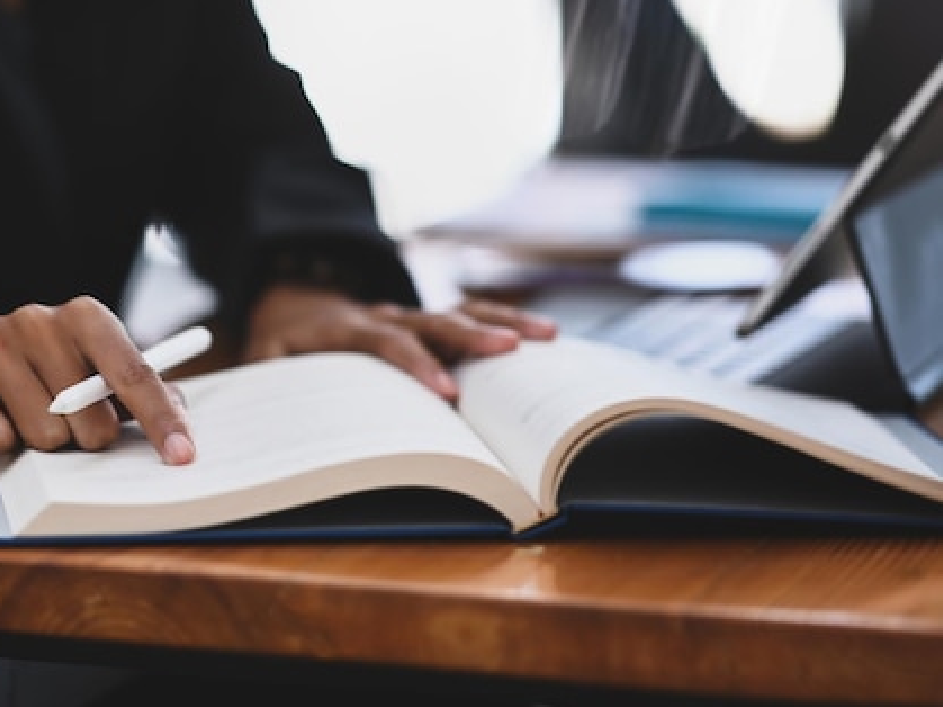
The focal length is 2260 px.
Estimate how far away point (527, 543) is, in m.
0.711
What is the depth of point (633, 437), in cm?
79.1
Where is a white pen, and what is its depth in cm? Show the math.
Location: (151, 356)
Endpoints: (48, 410), (210, 334)
Apparent size = √((210 − 48)² + (410 − 334)²) = 179 px
True size ≈ 6.5 cm
Distance = focal length × true size ÷ apparent size = 2260 × 6.5 ÷ 179 = 82.1 cm
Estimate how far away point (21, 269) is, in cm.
118.1
